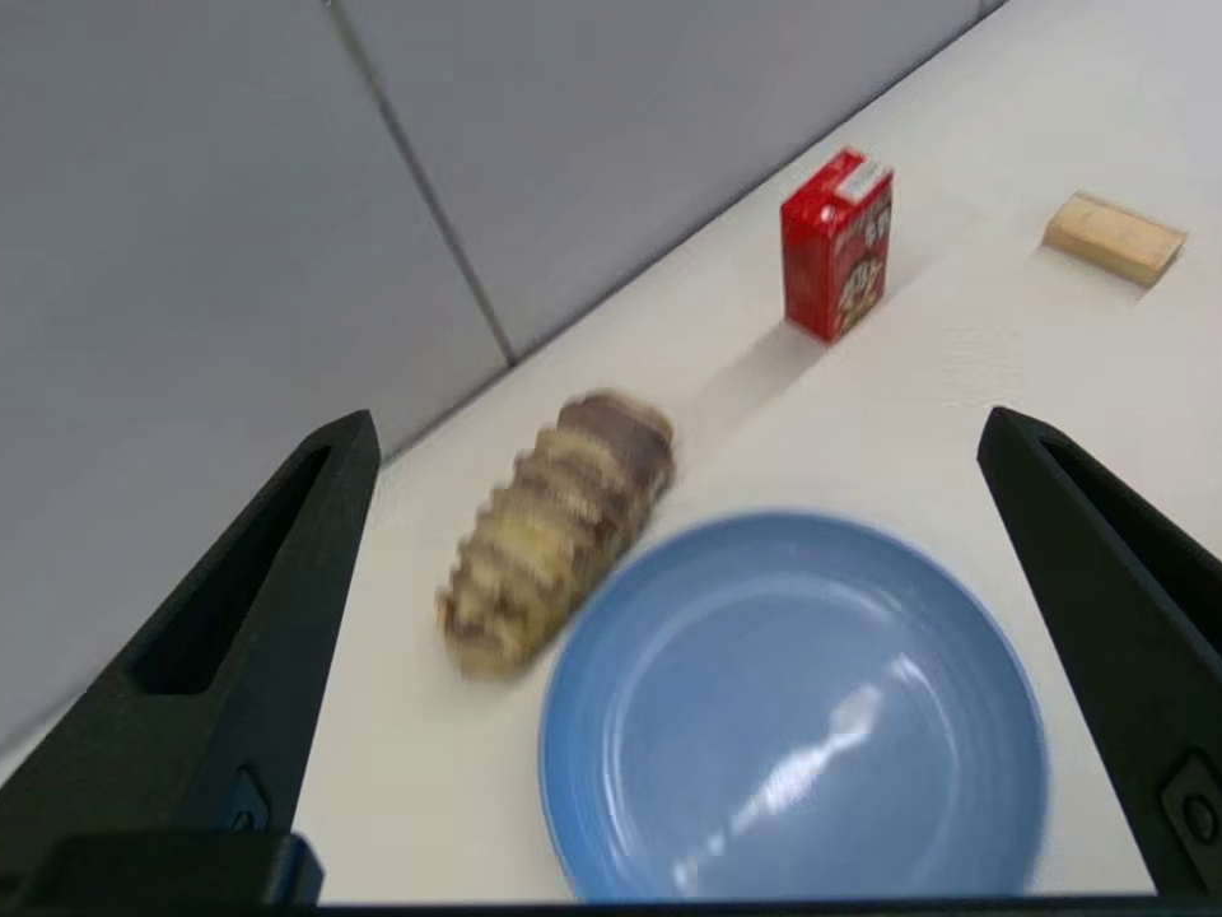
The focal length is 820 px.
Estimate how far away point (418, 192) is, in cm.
38.3
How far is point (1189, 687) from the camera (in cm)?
7.7
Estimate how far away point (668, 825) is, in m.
0.338
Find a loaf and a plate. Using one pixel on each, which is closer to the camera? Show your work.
Loaf: at (561, 520), depth ≈ 38.6 cm
Plate: at (794, 749), depth ≈ 34.4 cm
Depths: 34.4 < 38.6
Closer to the camera: plate
